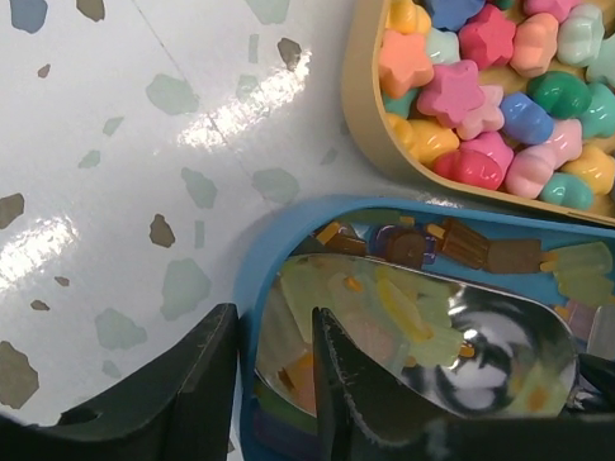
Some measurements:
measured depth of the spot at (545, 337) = 7.0 inches
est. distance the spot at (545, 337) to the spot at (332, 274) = 3.1 inches
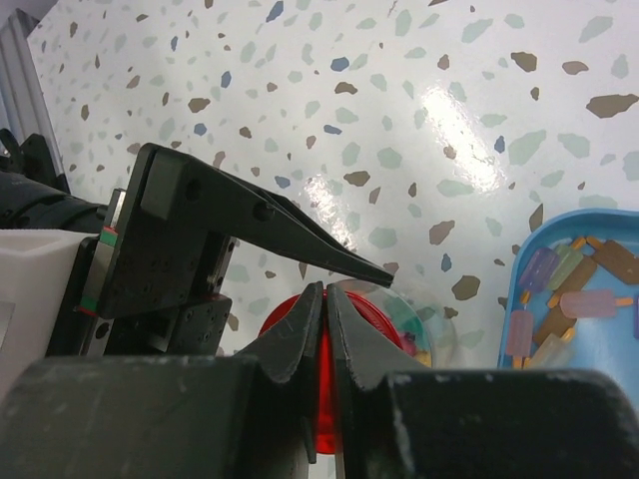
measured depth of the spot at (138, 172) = 4.9 inches
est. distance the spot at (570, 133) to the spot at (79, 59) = 20.4 inches
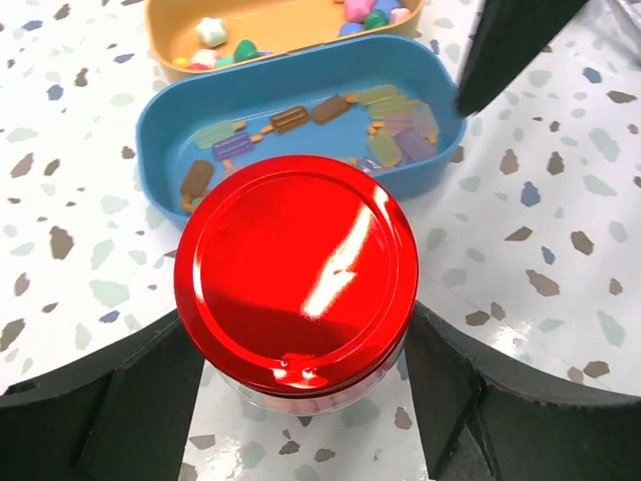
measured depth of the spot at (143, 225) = 9.8 inches
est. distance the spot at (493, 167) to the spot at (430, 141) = 1.8 inches
